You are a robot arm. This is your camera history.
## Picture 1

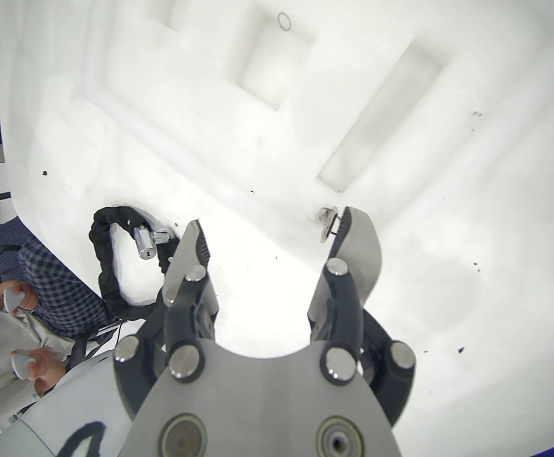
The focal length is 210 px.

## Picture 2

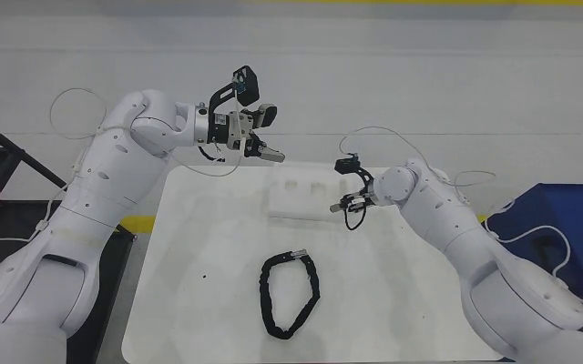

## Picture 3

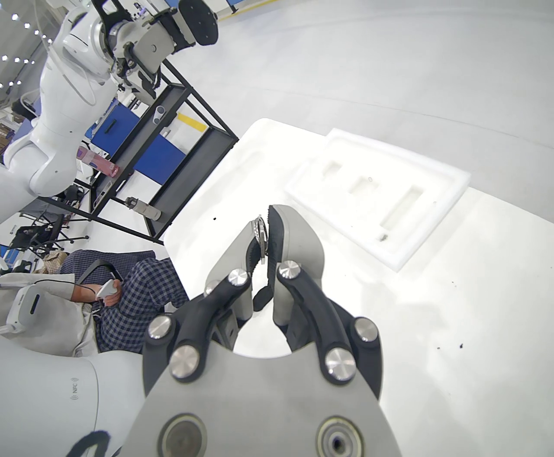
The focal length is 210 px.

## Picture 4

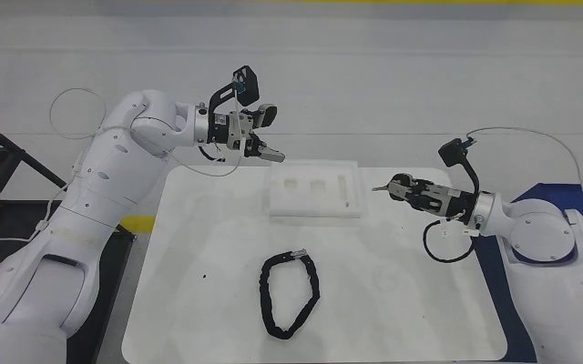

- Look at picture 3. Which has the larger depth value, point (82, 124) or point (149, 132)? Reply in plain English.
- I think point (149, 132).
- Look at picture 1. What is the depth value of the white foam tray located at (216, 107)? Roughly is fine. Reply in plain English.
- 15 centimetres or so.
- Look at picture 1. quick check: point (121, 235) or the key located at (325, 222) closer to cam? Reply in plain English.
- The key located at (325, 222) sits closer.
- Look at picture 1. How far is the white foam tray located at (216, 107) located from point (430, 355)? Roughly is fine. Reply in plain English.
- Close to 30 centimetres.
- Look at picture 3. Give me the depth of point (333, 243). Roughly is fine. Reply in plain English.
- Maybe 44 centimetres.
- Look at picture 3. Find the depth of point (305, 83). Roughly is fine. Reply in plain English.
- Roughly 168 centimetres.
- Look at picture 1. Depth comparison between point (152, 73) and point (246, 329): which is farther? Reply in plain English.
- That would be point (246, 329).
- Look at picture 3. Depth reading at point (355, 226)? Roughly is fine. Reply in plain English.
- Approximately 40 centimetres.
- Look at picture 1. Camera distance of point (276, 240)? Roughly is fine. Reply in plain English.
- Estimated at 21 centimetres.
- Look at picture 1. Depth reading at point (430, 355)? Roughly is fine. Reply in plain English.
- Close to 19 centimetres.
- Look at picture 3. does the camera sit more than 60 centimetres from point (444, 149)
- yes
